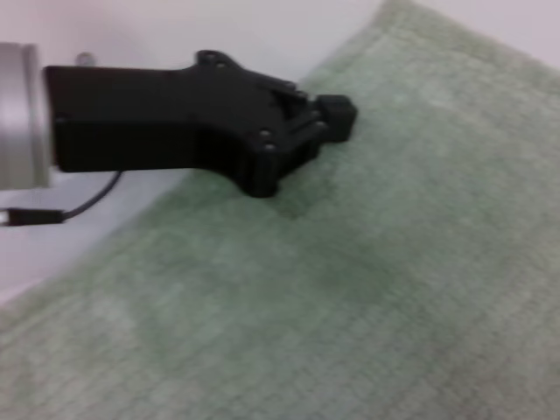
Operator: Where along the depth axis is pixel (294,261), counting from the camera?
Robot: Roughly 24.6 cm.
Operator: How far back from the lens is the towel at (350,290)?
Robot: Around 23.5 cm.
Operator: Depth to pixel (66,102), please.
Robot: Maybe 20.0 cm.
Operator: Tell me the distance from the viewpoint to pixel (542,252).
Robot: 23.2 cm from the camera.
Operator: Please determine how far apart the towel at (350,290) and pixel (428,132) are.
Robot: Best guess: 9.4 cm.
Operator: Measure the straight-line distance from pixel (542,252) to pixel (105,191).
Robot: It's about 21.4 cm.
